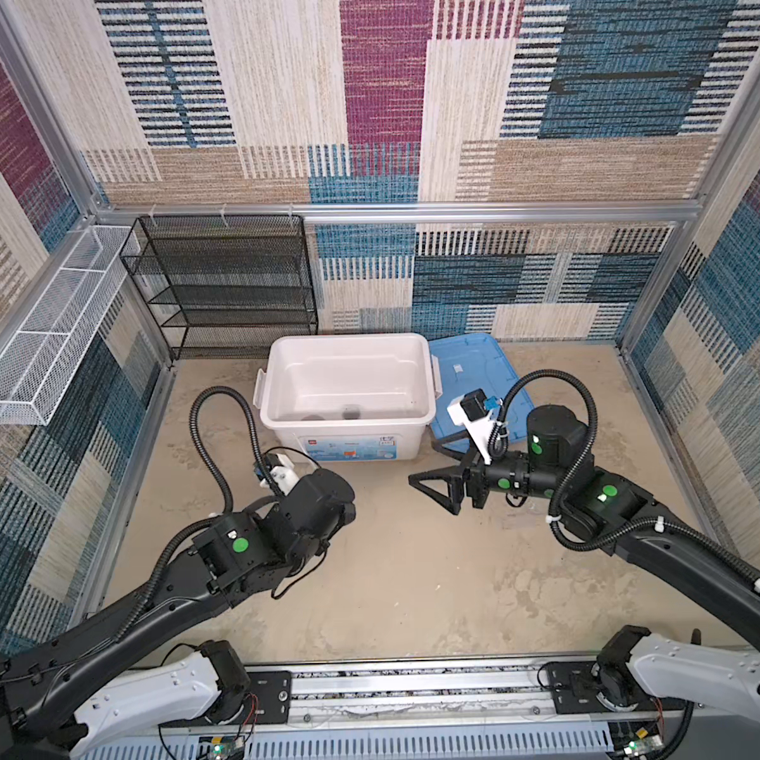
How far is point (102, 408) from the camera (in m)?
0.989
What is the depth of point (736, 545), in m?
0.910
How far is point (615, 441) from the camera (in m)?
1.059
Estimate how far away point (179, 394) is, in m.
1.147
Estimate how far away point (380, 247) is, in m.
1.064
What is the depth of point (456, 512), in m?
0.630
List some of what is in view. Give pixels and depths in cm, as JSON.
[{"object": "clear plastic pipette", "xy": [346, 544], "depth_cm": 90.3}, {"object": "white wire mesh basket", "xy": [30, 380], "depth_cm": 71.7}, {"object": "black wire shelf rack", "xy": [212, 285], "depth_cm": 112.2}]
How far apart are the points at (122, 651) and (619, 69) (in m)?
1.061
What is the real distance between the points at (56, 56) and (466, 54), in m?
0.656
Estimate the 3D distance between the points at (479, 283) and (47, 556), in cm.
102.2
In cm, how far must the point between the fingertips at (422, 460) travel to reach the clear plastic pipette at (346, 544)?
30.1
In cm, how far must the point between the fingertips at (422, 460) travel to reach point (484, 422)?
12.7
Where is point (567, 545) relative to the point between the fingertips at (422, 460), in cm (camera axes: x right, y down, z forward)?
15.2, 7.5, -15.4
